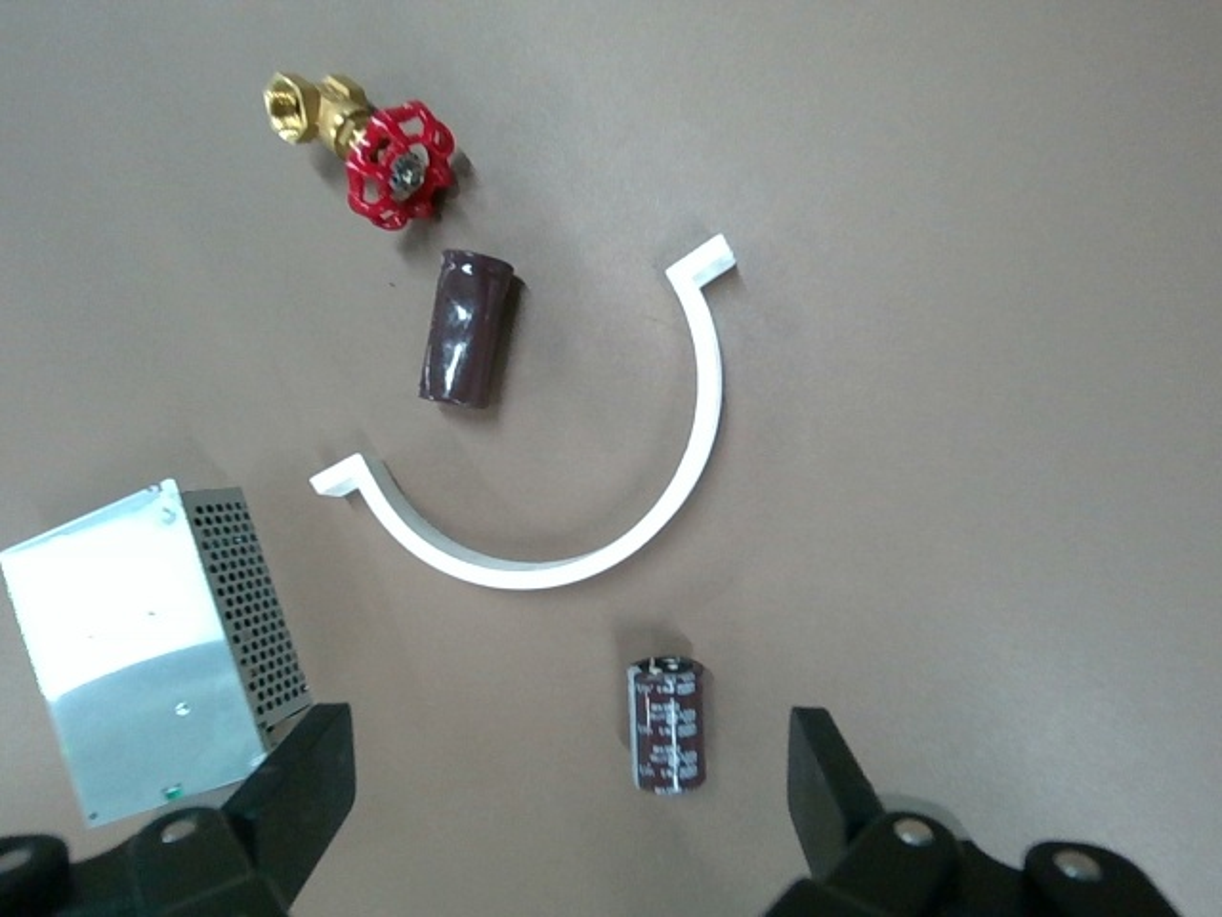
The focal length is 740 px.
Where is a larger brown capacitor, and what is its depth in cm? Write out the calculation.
Position in the image: (468, 329)
Edge pixels: (451, 404), (480, 254)
Size in pixels = √((480 - 451)² + (404 - 254)²) = 153 px
Physical size ≈ 6.1 cm
Depth = focal length × physical size / size in pixels = 740 × 6.1 / 153 = 29.5 cm
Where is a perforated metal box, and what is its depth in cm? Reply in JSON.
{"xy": [151, 640], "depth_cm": 31.4}
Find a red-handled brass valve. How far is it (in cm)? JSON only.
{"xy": [390, 155], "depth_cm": 28.2}
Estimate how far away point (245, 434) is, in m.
0.346
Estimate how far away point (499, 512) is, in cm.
32.3
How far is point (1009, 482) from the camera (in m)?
0.284
